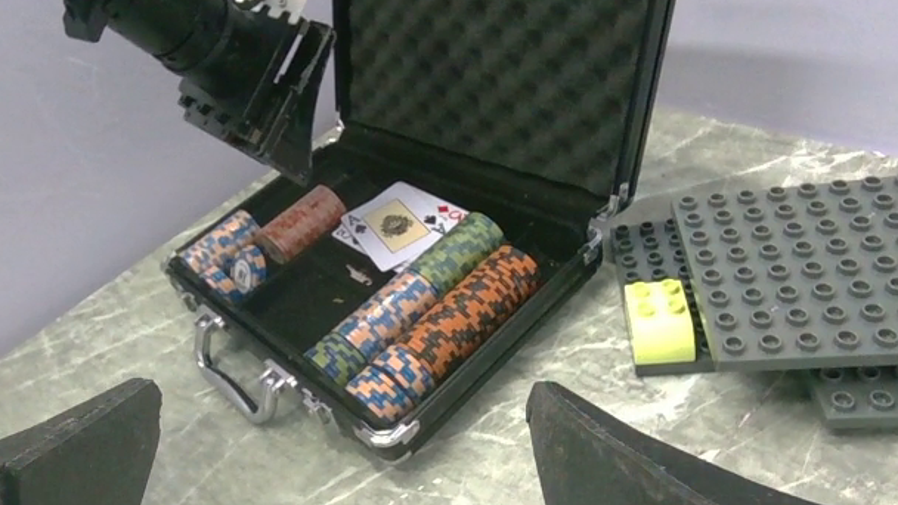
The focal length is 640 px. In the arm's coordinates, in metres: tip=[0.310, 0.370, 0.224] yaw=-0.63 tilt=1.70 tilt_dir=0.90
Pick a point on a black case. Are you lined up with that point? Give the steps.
Black case: pixel (495, 55)
Going straight down, the gripper lands: below the picture
Error right in the picture ≈ 0.077 m
Error up in the picture ≈ 0.368 m
Picture right, in the arm's axes = (cos(yaw), sin(yaw)) = (cos(-0.63), sin(-0.63)) = (0.808, -0.589)
Picture up, in the arm's axes = (-sin(yaw), cos(yaw)) = (0.589, 0.808)
Move = error right * picture right + error up * picture up = 0.077 * (0.808, -0.589) + 0.368 * (0.589, 0.808) = (0.279, 0.252) m
Target = tip + move = (0.310, 0.370) + (0.279, 0.252) = (0.589, 0.622) m
Distance to move = sqrt(0.279^2 + 0.252^2) = 0.376 m
Lined up (within 0.02 m)? 0.376 >= 0.02, so no
